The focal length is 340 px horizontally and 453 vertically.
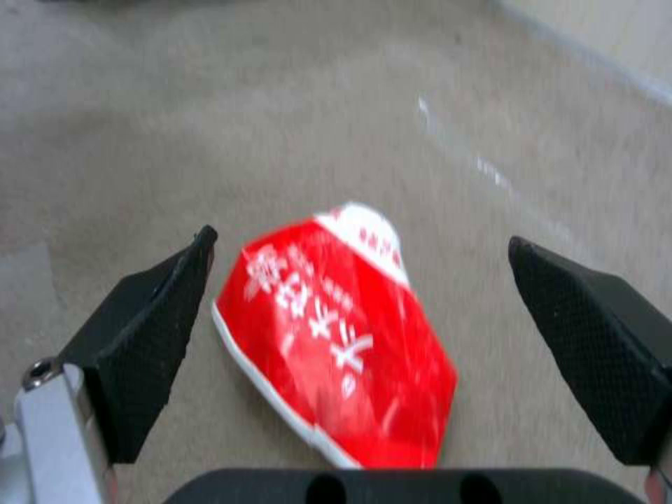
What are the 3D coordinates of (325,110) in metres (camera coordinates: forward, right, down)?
(0.364, -0.013, -0.113)

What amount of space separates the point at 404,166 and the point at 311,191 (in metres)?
0.093

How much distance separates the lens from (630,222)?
313mm

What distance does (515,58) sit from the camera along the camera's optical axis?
0.494 metres

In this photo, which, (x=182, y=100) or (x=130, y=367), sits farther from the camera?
(x=182, y=100)

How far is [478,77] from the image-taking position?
44.6cm

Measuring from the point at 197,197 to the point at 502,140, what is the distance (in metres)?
0.308

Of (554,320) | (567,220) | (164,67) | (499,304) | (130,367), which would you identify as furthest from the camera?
(164,67)

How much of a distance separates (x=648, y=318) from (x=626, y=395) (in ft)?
0.049

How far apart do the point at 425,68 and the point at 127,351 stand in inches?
17.59

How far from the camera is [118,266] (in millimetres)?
235

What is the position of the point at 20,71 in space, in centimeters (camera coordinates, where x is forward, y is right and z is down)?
(35.1, -32.7, -14.1)

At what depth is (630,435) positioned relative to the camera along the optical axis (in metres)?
0.073

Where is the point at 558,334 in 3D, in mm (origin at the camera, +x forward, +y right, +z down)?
(96, 62, 17)

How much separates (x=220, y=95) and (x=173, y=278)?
311mm

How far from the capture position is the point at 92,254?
237 millimetres

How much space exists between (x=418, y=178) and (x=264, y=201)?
14.0 cm

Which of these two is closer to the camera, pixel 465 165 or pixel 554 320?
pixel 554 320

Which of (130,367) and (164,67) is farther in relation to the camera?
(164,67)

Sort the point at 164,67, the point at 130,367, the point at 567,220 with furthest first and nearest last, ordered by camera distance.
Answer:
the point at 164,67 > the point at 567,220 > the point at 130,367

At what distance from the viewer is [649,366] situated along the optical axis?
6.8 cm

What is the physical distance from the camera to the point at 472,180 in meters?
0.322

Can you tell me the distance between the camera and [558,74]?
0.478m
